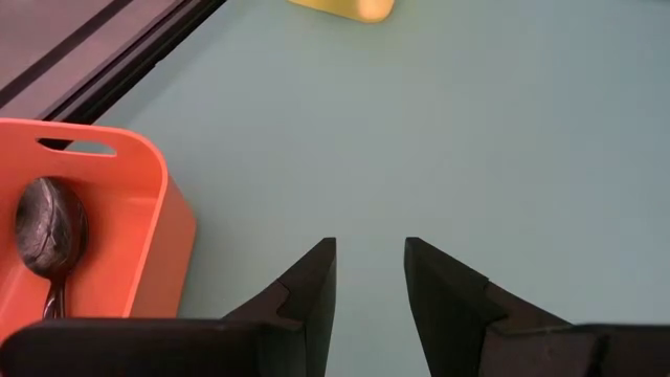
<question>Distance the end effector must still advance to come level with the black spoon? Measure in millimetres. Answer in a sentence.</question>
<answer>The fingertips would come level with the black spoon after a forward move of 100 millimetres.</answer>
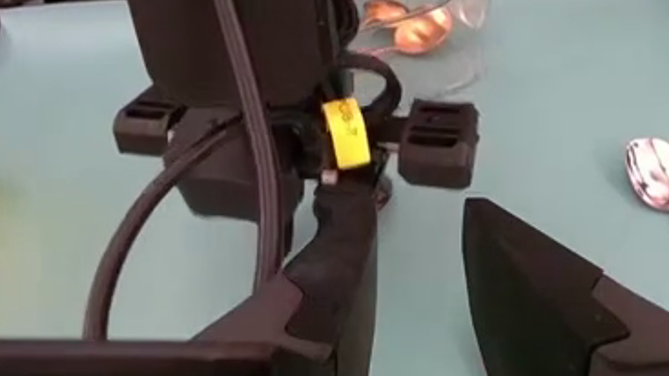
<question>Distance the end effector must still advance to come level with the silver spoon? Measure in millimetres. Answer in a sentence.</question>
<answer>The fingertips would come level with the silver spoon after a forward move of 226 millimetres.</answer>
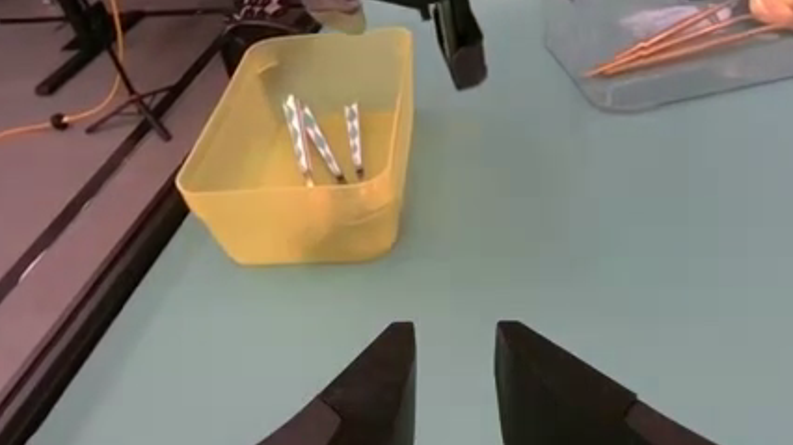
<question>Distance the end effector must still advance to come level with the shiny silver spoon at column 330, row 0? Measure in millimetres. Answer in a sentence.</question>
<answer>The fingertips would come level with the shiny silver spoon at column 330, row 0 after a forward move of 227 millimetres.</answer>
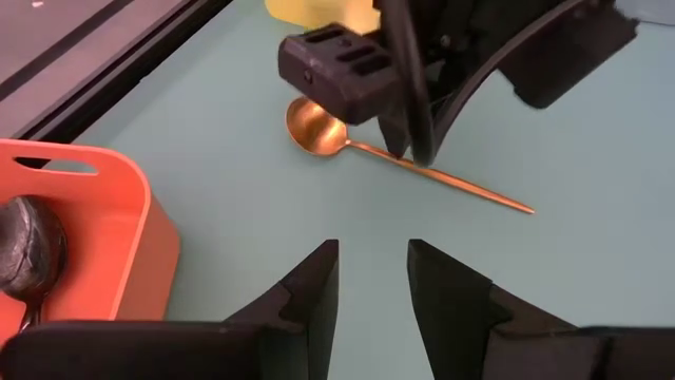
<question>Distance the end effector must still advance to come level with the black spoon? Measure in millimetres. Answer in a sentence.</question>
<answer>The fingertips would come level with the black spoon after a forward move of 95 millimetres.</answer>
